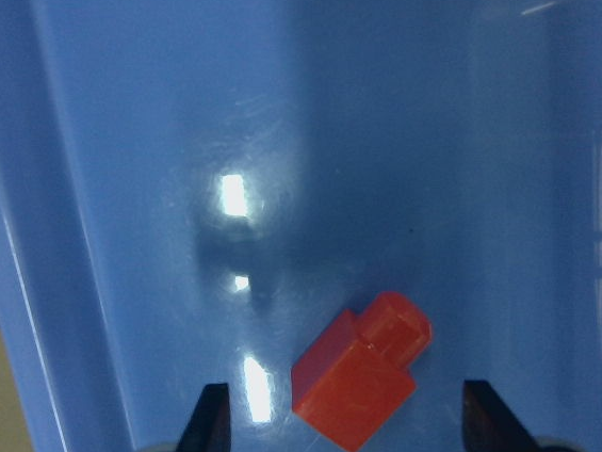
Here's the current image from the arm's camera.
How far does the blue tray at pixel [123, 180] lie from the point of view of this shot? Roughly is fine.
Maybe 8 in.
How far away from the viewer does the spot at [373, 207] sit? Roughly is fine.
Close to 8 in.
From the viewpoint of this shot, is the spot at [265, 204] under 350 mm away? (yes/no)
yes
